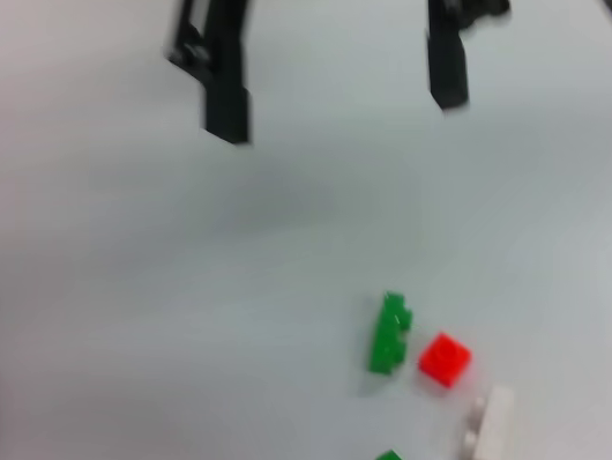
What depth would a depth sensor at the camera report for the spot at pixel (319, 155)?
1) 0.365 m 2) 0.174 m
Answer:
1) 0.365 m
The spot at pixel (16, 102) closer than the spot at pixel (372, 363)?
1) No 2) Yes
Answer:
1) No
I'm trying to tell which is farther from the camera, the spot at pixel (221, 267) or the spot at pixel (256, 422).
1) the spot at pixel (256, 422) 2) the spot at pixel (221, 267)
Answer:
2) the spot at pixel (221, 267)
